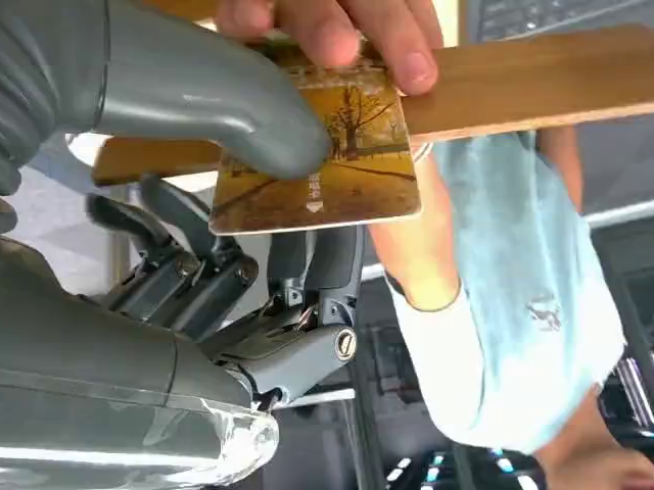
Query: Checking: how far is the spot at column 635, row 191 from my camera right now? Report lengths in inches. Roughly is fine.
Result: 110 inches
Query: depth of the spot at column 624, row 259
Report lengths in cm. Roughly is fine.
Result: 320 centimeters
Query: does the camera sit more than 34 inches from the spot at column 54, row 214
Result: Yes
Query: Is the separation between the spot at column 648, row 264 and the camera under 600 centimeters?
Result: Yes
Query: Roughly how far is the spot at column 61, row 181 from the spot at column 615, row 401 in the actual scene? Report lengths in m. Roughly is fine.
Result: 3.71 meters
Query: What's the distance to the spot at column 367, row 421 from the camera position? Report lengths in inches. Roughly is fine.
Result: 124 inches
